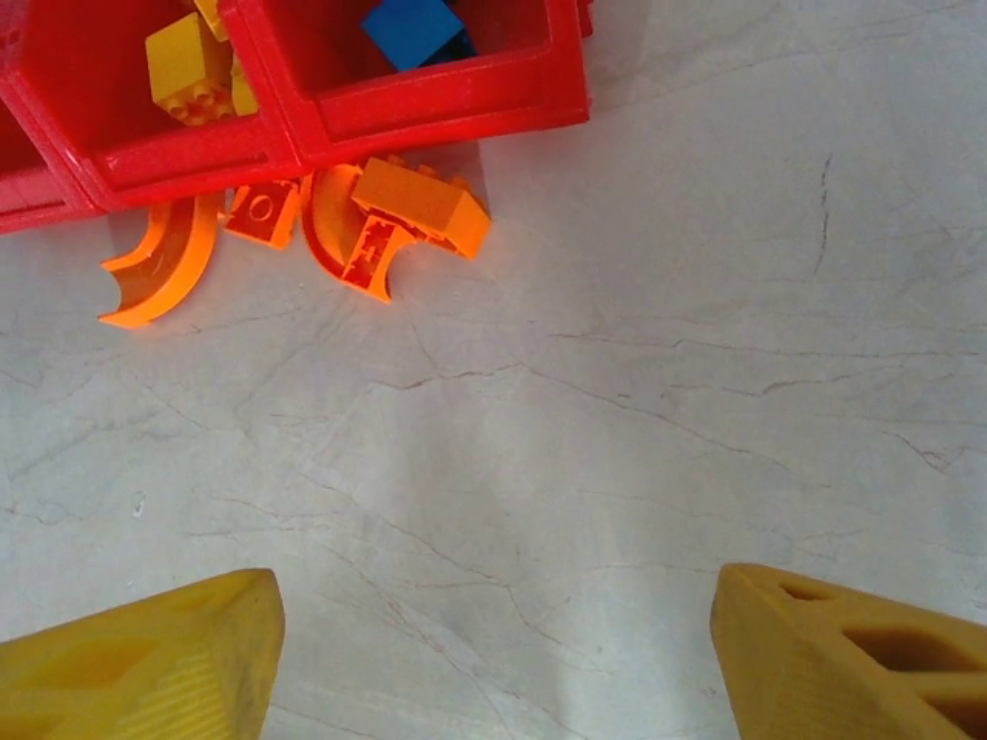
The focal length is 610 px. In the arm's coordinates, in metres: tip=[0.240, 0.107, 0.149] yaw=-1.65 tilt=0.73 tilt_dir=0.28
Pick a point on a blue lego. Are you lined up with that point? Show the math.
Blue lego: pixel (417, 31)
Spot straight below the gripper: (607, 544)
Offset right in the picture ≈ -0.061 m
Offset up in the picture ≈ 0.202 m
Picture right, in the arm's axes = (cos(yaw), sin(yaw)) = (cos(-1.65), sin(-1.65)) = (-0.079, -0.997)
Picture up, in the arm's axes = (-sin(yaw), cos(yaw)) = (0.997, -0.079)
Move = offset right × picture right + offset up × picture up = -0.061 × (-0.079, -0.997) + 0.202 × (0.997, -0.079) = (0.206, 0.045) m
Target = tip + move = (0.240, 0.107) + (0.206, 0.045) = (0.446, 0.152) m
Length of the move = √(0.206² + 0.045²) = 0.211 m
Lined up (within 0.02 m)? 0.211 ≥ 0.02, so no
